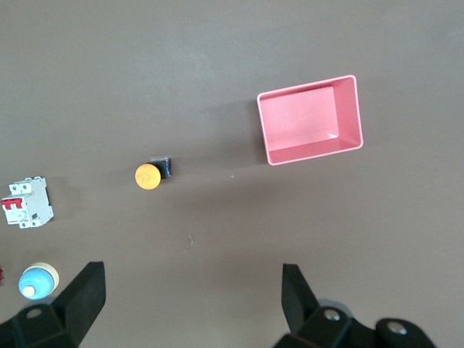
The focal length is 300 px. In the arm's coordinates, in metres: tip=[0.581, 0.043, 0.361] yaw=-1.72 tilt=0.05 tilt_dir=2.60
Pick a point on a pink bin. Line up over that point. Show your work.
Pink bin: pixel (310, 121)
Going straight down, the gripper lands at: (212, 162)
Offset right in the image ≈ 0.169 m
Offset up in the image ≈ 0.068 m
Image right, in the arm's axes = (cos(yaw), sin(yaw)) = (cos(-1.72), sin(-1.72)) = (-0.149, -0.989)
Image up, in the arm's axes = (-sin(yaw), cos(yaw)) = (0.989, -0.149)
Move = offset right × image right + offset up × image up = 0.169 × (-0.149, -0.989) + 0.068 × (0.989, -0.149) = (0.042, -0.177) m
Goal = tip + move = (0.581, 0.043) + (0.042, -0.177) = (0.623, -0.134) m
Distance to move = √(0.042² + (-0.177)²) = 0.182 m
Already lined up (within 0.02 m)? 0.182 ≥ 0.02, so no
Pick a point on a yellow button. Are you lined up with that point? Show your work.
Yellow button: pixel (147, 175)
Going straight down, the gripper lands at: (212, 162)
Offset right in the image ≈ -0.092 m
Offset up in the image ≈ -0.006 m
Image right, in the arm's axes = (cos(yaw), sin(yaw)) = (cos(-1.72), sin(-1.72)) = (-0.149, -0.989)
Image up, in the arm's axes = (-sin(yaw), cos(yaw)) = (0.989, -0.149)
Move = offset right × image right + offset up × image up = -0.092 × (-0.149, -0.989) + (-0.006) × (0.989, -0.149) = (0.008, 0.092) m
Goal = tip + move = (0.581, 0.043) + (0.008, 0.092) = (0.589, 0.135) m
Distance to move = √(0.008² + 0.092²) = 0.092 m
Lined up (within 0.02 m)? 0.092 ≥ 0.02, so no
